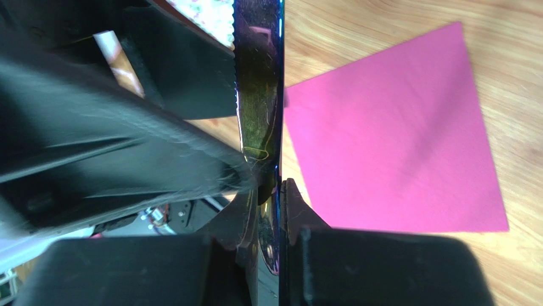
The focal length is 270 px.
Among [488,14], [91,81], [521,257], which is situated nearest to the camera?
[91,81]

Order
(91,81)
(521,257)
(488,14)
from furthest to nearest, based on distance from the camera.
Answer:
1. (521,257)
2. (488,14)
3. (91,81)

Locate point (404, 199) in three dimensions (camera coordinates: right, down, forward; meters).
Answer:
(0.153, 0.053, 0.304)

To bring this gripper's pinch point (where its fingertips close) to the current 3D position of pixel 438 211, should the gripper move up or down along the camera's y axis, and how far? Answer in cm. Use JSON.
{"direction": "down", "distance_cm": 4.6}

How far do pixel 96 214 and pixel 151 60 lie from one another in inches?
3.06

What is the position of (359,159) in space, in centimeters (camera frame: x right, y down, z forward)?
(10.8, 0.8, 32.0)

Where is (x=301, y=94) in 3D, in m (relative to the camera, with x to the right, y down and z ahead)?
(0.042, -0.071, 0.337)

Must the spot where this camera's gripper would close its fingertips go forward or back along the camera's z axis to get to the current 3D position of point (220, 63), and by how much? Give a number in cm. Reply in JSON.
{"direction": "back", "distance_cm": 2.2}

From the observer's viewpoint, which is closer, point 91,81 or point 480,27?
point 91,81

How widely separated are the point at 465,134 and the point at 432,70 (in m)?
0.07

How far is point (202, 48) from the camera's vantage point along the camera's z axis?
0.12 metres

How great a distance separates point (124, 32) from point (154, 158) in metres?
0.08

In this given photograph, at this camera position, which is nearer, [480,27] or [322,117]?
[480,27]

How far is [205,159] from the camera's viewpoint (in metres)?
0.09

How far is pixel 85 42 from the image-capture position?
0.12 meters

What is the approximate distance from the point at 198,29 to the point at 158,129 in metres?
0.07

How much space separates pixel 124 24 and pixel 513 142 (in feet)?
1.02

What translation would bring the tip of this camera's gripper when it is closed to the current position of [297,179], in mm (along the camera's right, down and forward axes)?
(41, 20, 225)

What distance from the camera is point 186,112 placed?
146 mm

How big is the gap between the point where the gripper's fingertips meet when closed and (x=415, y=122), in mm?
205

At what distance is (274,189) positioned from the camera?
127 mm

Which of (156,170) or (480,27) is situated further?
(480,27)

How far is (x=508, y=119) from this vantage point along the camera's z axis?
0.783ft

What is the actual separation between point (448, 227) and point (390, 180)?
75 millimetres

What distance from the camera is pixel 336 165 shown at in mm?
337

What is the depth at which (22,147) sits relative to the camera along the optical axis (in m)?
0.08

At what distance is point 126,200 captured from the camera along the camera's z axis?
9.5cm
